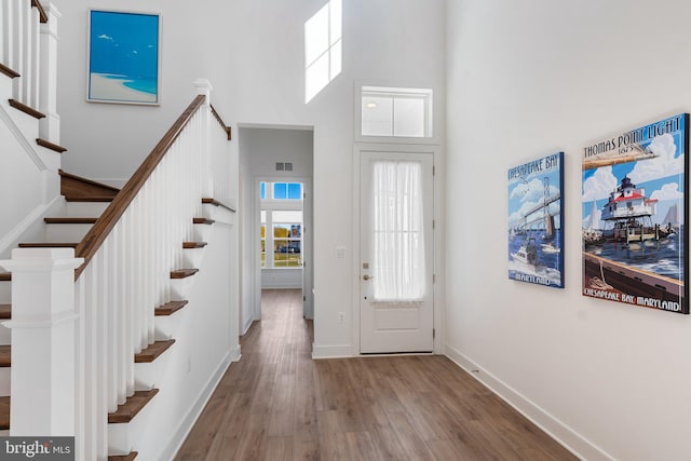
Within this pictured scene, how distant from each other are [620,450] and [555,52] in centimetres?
252

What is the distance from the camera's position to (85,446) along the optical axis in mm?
1400

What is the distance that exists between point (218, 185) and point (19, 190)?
4.71ft

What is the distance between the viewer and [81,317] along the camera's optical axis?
1309 millimetres

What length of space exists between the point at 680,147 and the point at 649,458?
1.56 metres

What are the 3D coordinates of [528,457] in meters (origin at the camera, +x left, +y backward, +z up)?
(-1.14, -2.16, -1.41)

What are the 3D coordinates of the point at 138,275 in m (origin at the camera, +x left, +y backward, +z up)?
(1.06, -1.78, -0.23)

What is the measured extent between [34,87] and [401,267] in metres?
3.60

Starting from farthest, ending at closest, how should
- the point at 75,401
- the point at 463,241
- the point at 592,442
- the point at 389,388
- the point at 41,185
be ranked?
the point at 463,241, the point at 389,388, the point at 41,185, the point at 592,442, the point at 75,401

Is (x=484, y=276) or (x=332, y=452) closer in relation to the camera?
(x=332, y=452)

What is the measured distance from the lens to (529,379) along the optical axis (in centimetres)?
266

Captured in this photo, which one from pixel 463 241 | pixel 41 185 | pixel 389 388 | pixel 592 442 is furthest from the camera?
pixel 463 241

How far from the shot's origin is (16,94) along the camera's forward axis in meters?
2.33

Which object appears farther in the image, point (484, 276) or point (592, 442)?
point (484, 276)

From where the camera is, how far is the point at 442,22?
415 cm

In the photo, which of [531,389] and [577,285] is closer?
[577,285]

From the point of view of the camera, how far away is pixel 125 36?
371cm

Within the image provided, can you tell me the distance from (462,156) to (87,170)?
4.01 m

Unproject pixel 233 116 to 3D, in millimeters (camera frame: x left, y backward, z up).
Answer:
(1246, -3879, 1277)

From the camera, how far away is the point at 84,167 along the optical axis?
3.70 m

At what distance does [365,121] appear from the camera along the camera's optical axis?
4.15 m

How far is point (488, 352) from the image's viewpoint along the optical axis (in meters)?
3.22

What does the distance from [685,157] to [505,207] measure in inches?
55.3
